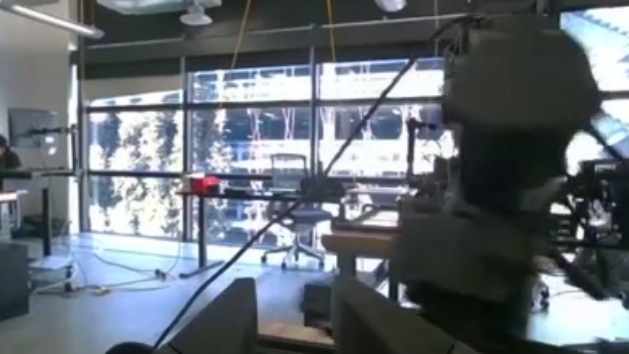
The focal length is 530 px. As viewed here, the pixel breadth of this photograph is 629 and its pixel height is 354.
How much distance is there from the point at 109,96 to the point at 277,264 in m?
2.66

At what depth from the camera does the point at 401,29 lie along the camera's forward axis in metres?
4.83

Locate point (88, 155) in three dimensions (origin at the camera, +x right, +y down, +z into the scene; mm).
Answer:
(-2512, -237, 5567)

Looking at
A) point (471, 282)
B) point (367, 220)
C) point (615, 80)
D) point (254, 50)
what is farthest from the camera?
point (254, 50)

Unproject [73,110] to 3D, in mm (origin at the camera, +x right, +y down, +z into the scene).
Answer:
(-2692, -746, 5598)

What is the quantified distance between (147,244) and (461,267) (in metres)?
5.44

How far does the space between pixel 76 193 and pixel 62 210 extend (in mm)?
310

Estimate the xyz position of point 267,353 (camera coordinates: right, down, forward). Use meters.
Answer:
(-0.069, 0.258, 0.754)

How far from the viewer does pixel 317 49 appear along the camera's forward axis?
5.04m

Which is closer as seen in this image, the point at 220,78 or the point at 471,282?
the point at 471,282

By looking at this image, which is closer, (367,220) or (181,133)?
(367,220)

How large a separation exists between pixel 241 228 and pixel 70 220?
1887 millimetres

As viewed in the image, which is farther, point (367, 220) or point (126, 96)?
point (126, 96)

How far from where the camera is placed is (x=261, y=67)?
5204 millimetres

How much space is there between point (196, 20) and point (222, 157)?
1.38m

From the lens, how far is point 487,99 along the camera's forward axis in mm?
250

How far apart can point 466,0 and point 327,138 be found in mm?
1663

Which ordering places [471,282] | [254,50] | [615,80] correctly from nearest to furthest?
1. [471,282]
2. [615,80]
3. [254,50]

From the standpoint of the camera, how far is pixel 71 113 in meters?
5.58

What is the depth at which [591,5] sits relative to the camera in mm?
4502

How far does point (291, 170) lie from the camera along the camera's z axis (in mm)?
4980

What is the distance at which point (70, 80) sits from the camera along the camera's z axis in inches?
220.34

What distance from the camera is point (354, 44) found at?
4952 millimetres
